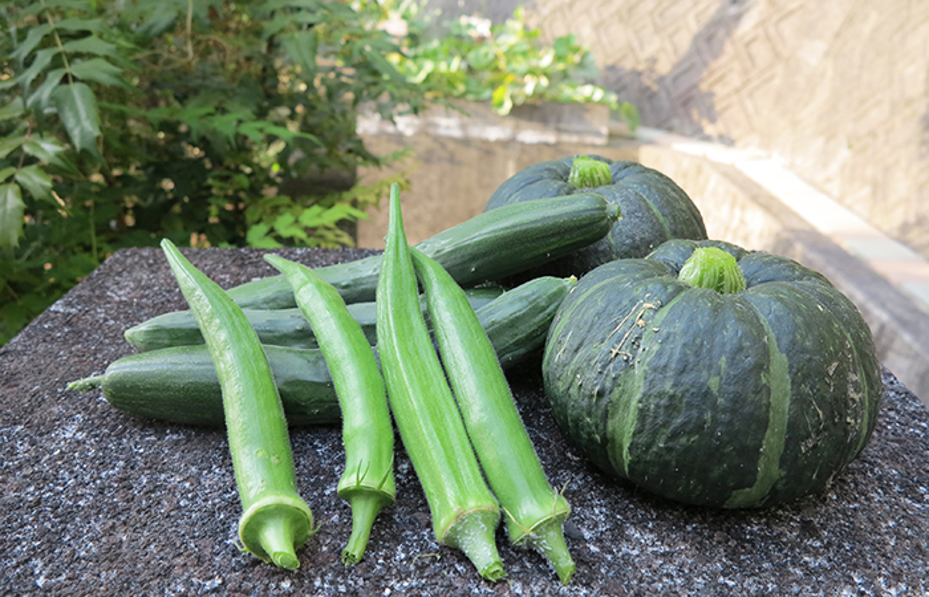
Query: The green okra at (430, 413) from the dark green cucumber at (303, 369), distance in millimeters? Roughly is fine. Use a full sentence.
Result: In the real scene, the green okra at (430, 413) and the dark green cucumber at (303, 369) are separated by 69 mm, point to point.
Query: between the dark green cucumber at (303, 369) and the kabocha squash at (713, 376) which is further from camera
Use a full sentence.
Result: Checking the dark green cucumber at (303, 369) against the kabocha squash at (713, 376), the farther from the camera turns out to be the dark green cucumber.
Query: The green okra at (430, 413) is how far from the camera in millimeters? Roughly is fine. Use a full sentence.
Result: By my estimate, the green okra at (430, 413) is 351 mm from the camera.
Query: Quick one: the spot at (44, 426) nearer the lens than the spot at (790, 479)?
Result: no
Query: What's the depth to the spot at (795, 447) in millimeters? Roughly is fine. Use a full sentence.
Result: The estimated depth of the spot at (795, 447) from the camera is 338 mm.
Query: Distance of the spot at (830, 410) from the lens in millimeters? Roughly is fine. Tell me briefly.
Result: The depth at the spot at (830, 410) is 341 mm.
